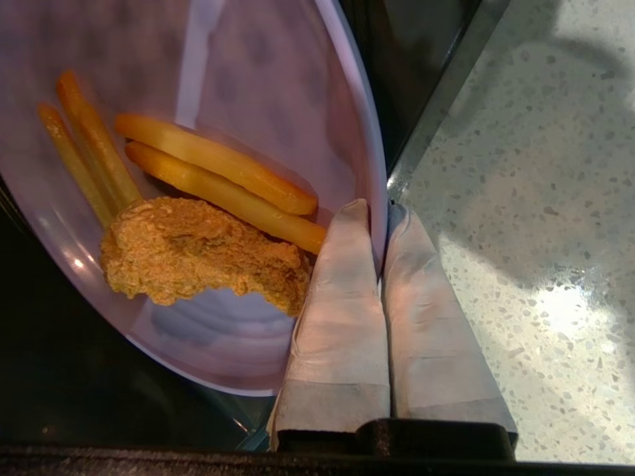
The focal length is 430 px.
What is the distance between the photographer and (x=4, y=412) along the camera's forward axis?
231 millimetres

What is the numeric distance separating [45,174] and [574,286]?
240mm

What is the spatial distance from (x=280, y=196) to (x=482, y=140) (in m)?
0.084

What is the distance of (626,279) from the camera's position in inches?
6.06

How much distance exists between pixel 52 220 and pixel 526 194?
8.51 inches

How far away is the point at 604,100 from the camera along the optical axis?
5.45 inches

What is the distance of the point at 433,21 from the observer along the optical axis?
0.432 ft

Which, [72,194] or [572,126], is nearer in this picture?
[572,126]

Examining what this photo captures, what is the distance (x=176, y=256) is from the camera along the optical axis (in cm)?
15.1

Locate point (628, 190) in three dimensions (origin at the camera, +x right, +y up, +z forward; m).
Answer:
(0.109, 0.017, 0.144)

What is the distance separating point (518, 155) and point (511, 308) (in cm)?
6.8

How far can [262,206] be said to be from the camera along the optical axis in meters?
0.151

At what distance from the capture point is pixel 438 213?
185 mm

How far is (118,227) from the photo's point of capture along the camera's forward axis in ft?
0.509

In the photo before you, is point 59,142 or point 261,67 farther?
point 59,142

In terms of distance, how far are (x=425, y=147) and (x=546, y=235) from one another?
0.196 ft

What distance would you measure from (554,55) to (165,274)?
0.512 feet

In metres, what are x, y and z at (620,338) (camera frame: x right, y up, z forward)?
(0.121, -0.040, 0.163)

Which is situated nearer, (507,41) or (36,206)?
(507,41)

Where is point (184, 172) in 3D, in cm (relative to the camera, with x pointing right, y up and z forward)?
(-4.9, 2.4, 15.9)

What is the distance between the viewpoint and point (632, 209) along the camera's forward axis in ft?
0.476
